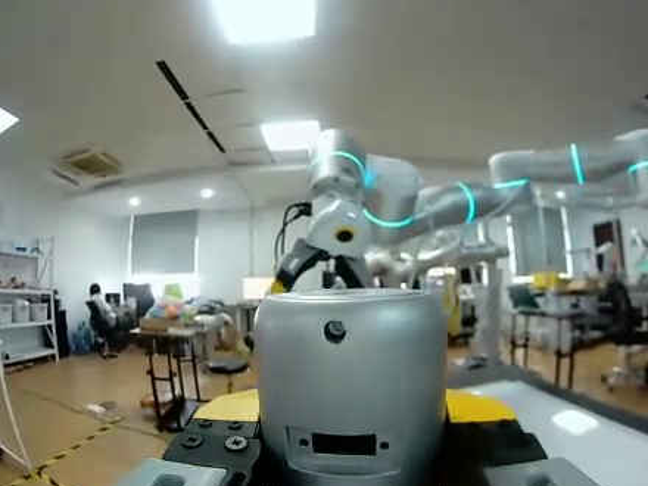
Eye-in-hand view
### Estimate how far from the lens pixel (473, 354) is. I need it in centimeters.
213.8cm

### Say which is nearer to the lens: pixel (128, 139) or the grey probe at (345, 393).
the grey probe at (345, 393)

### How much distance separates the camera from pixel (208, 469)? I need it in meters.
0.054m

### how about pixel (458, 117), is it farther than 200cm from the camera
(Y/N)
Y

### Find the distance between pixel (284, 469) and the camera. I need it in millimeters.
66mm

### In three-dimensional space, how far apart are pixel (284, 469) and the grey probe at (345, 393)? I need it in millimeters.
29mm

